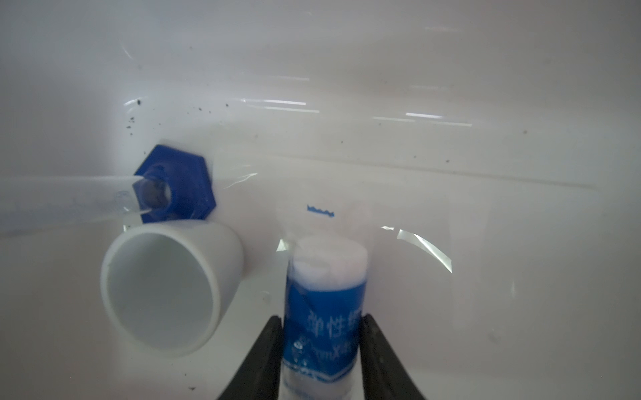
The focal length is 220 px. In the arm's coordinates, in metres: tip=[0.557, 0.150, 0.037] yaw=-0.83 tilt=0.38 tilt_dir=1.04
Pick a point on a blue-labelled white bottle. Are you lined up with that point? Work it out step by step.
Blue-labelled white bottle: pixel (328, 364)
Spot straight below the gripper: (315, 328)
Gap right in the picture ≈ 0.006 m
Gap up in the picture ≈ -0.002 m
Picture right, in the arm's axes = (cos(yaw), sin(yaw)) = (cos(-0.83), sin(-0.83)) = (0.675, -0.738)
Picture up, in the arm's axes = (-sin(yaw), cos(yaw)) = (0.738, 0.675)
Move = gap right × picture right + gap up × picture up = 0.006 × (0.675, -0.738) + (-0.002) × (0.738, 0.675) = (0.003, -0.006) m
Goal = tip + move = (0.557, 0.150) + (0.003, -0.006) = (0.560, 0.144) m
Length of the move = √(0.003² + (-0.006)²) = 0.007 m
Lined up (within 0.02 m)? 0.007 < 0.02, so yes
